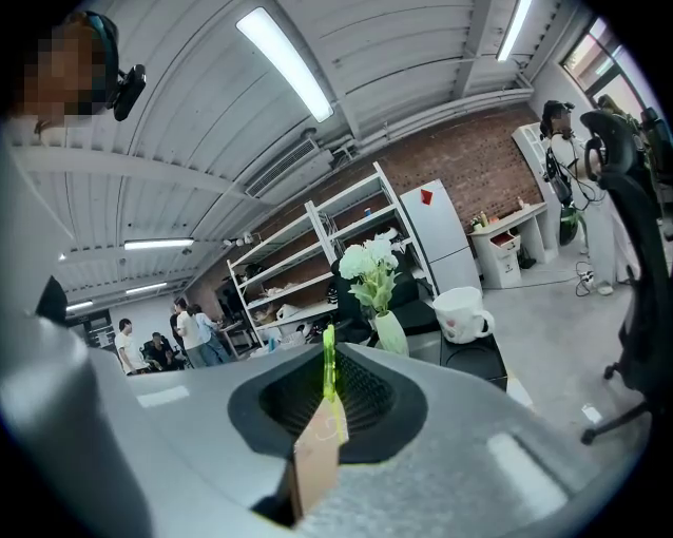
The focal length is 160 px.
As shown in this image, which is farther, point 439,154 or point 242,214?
point 242,214

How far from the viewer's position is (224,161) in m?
1.58

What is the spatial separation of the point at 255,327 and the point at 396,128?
3.90 meters

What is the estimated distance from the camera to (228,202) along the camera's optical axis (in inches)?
93.88

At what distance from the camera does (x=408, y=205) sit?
1.64 metres

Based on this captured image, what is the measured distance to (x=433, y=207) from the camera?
155.2cm

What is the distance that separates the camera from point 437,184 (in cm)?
148.8

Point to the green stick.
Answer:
[327,362]

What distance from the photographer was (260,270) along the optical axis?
2599mm

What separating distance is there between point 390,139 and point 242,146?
6.756 ft

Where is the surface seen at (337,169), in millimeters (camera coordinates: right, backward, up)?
(12, -2307, 1605)

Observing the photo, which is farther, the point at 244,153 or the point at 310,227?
the point at 310,227

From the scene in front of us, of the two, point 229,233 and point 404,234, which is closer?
point 404,234

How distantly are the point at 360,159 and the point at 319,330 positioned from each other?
107.67 inches

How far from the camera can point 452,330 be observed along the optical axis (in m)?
0.26

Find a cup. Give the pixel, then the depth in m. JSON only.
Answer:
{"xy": [461, 313], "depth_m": 0.241}

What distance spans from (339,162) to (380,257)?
8.406 feet

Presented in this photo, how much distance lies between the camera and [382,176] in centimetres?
163.3

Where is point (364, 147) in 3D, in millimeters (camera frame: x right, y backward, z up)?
(415, -1967, 1780)
